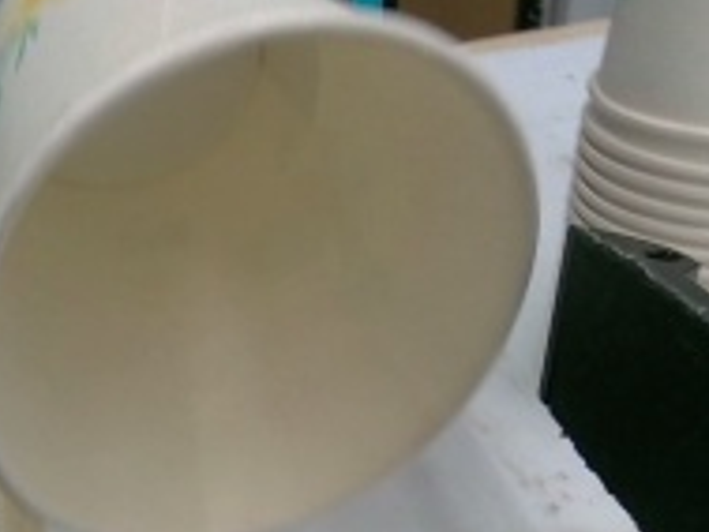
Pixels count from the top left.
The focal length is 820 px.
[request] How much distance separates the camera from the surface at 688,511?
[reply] 3.5 in or so.
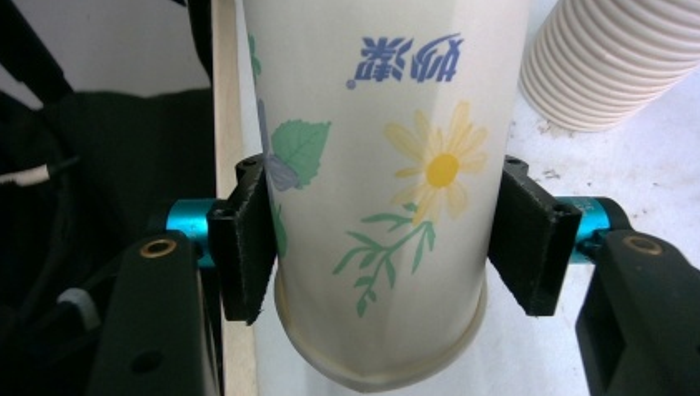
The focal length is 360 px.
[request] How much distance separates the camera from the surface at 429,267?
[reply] 3.1 in or so.
